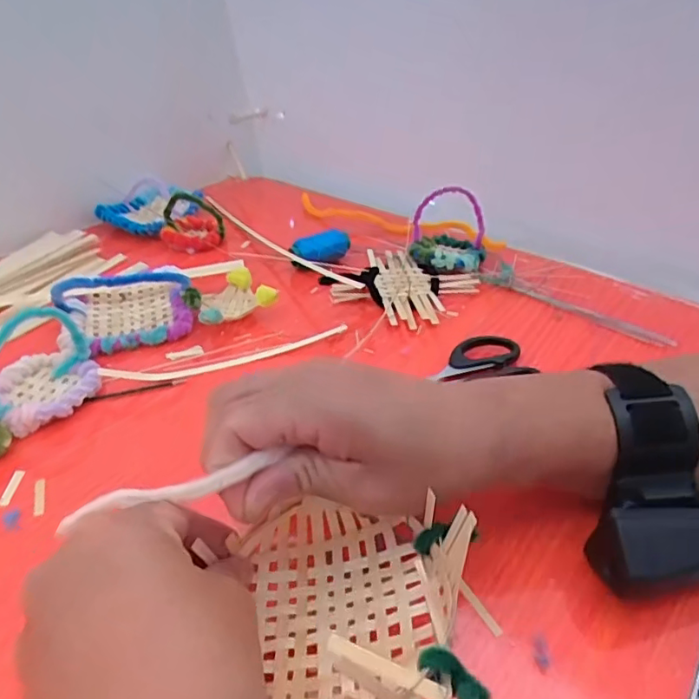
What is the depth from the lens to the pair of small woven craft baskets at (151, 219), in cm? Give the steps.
Edges: (96, 205), (224, 240)
Physical size across the view ≈ 13.4 cm
Size in the image = sqrt((224 - 96)^2 + (240 - 205)^2) = 133 px
Focal length ≈ 560 px
Depth = focal length * physical size / size in the image = 560 * 13.4 / 133 = 56.4 cm
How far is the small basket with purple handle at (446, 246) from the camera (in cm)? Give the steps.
Edges: (446, 186), (446, 273)
Physical size across the view ≈ 7.8 cm
Size in the image = 273 - 186 = 87 px
Depth = focal length * physical size / size in the image = 560 * 7.8 / 87 = 50.2 cm
